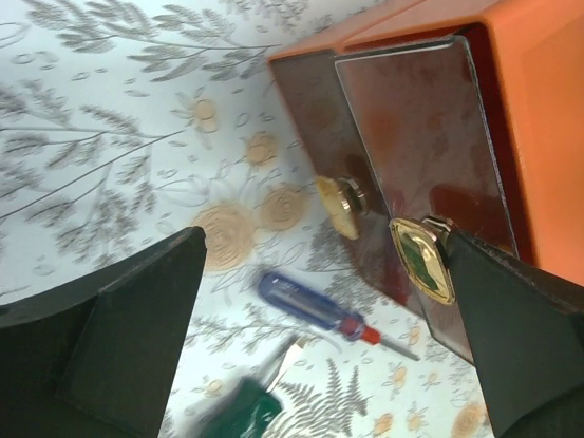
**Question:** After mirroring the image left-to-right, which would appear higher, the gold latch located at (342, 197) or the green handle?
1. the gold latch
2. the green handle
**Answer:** 1.

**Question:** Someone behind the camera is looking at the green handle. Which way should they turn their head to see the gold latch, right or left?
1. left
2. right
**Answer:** 2.

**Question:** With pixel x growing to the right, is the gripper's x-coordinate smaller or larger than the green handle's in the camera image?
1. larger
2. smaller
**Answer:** 1.

